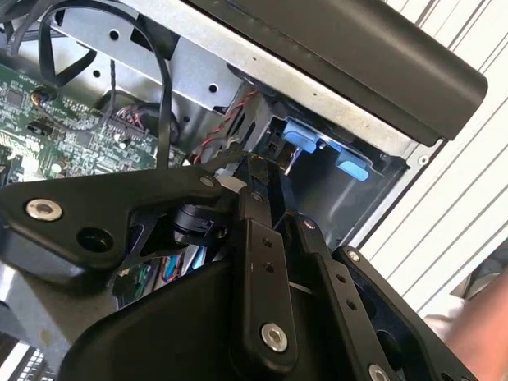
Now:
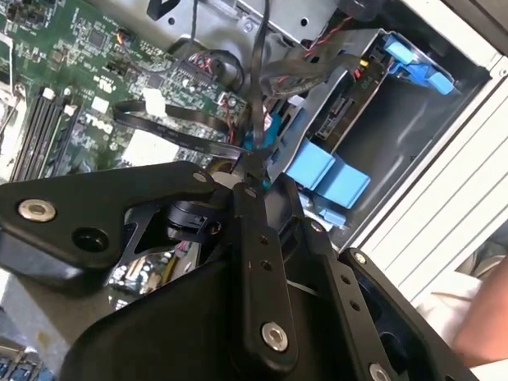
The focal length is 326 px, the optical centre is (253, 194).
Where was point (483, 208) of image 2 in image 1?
[462, 242]
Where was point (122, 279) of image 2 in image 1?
hidden
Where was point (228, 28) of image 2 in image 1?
hidden
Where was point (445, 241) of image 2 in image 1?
[423, 277]
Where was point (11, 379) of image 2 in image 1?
out of view
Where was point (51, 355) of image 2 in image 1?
on the gripper
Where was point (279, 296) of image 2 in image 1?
on the gripper
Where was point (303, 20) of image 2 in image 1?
[211, 87]
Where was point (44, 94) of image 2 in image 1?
out of view
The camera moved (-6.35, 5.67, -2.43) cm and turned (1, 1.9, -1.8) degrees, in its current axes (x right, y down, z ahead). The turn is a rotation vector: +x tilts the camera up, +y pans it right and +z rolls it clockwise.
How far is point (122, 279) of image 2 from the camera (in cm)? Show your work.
Match in image 1: hidden, so can't triangulate
Depth ≈ 38.6 cm
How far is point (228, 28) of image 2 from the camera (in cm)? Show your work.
Match in image 1: hidden, so can't triangulate
Depth ≈ 29.8 cm
